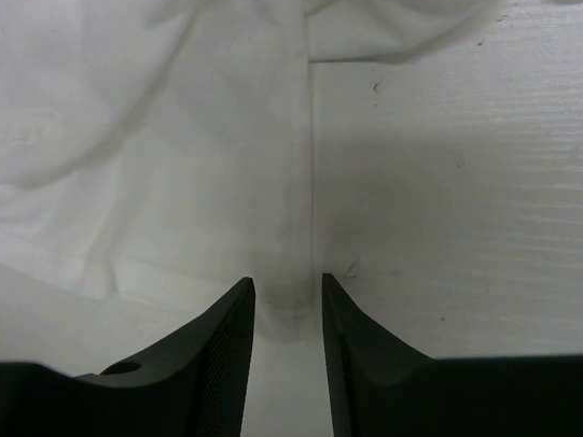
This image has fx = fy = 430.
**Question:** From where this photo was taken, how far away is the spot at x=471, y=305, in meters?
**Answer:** 0.133 metres

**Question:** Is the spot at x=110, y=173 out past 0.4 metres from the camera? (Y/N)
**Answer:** N

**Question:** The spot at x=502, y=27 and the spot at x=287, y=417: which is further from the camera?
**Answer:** the spot at x=287, y=417

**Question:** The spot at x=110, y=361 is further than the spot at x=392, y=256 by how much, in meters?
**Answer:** 0.069 metres

